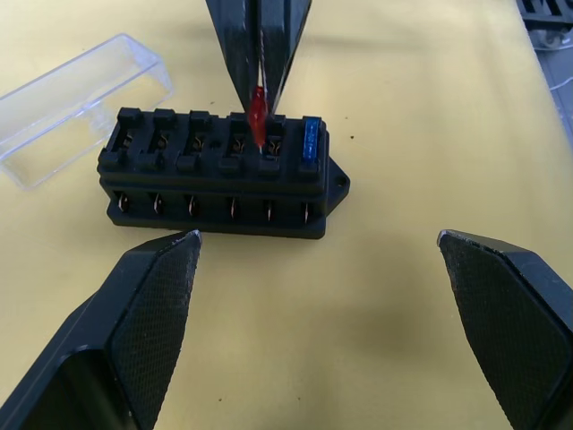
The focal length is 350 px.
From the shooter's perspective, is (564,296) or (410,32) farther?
(410,32)

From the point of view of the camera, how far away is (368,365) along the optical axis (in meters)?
0.114

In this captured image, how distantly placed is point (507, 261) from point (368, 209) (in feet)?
0.259

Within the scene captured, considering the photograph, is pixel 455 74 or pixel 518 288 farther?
pixel 455 74

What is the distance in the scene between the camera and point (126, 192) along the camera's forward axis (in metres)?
0.141

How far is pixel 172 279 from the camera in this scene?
3.13 inches

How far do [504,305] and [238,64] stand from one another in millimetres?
97

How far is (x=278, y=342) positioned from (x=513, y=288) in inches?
3.01

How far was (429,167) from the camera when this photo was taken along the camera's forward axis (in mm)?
161

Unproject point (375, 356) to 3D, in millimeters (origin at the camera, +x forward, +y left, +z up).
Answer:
(115, -30, -48)

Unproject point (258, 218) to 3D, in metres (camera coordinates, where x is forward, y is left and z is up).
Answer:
(0.142, 0.011, -0.002)

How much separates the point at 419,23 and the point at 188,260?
21.7 cm

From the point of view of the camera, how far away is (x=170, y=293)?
78 millimetres

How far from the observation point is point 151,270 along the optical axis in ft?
0.228

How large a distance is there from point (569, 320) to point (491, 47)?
0.209 metres

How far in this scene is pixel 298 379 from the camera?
115mm

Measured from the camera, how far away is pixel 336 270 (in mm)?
135

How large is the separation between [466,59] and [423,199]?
0.111 meters

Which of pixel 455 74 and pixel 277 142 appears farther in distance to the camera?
pixel 455 74

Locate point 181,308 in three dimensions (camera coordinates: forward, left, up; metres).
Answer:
(0.086, 0.025, -0.023)

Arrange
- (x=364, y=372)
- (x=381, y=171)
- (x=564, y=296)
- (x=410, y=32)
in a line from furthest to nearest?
1. (x=410, y=32)
2. (x=381, y=171)
3. (x=364, y=372)
4. (x=564, y=296)

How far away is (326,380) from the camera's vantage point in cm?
11.4

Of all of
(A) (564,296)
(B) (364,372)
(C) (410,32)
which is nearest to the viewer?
(A) (564,296)
